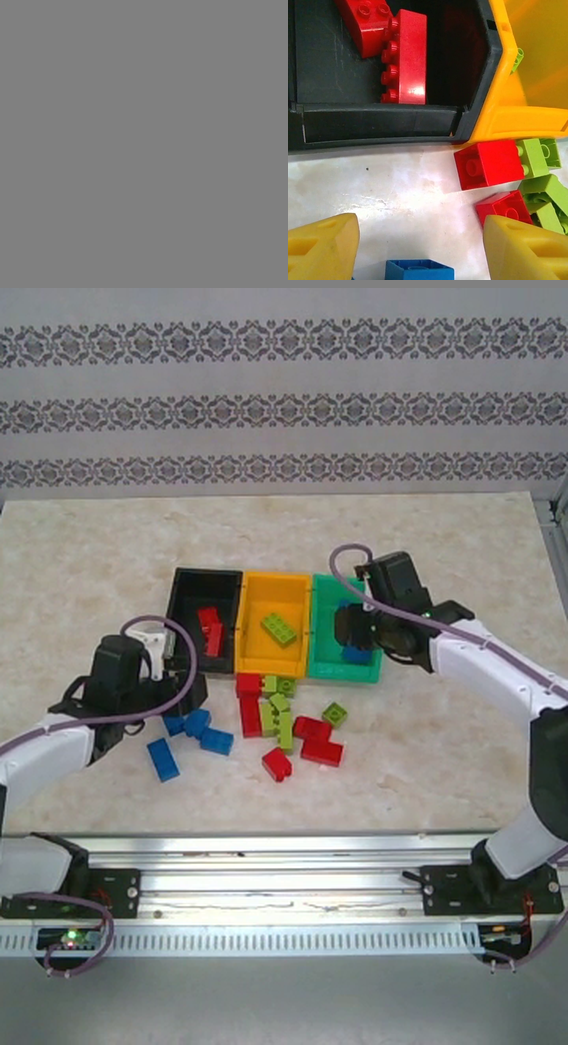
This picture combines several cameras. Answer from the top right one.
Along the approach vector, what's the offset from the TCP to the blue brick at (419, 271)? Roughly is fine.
1 centimetre

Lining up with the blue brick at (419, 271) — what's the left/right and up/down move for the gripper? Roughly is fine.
0 centimetres to the left, then 5 centimetres down

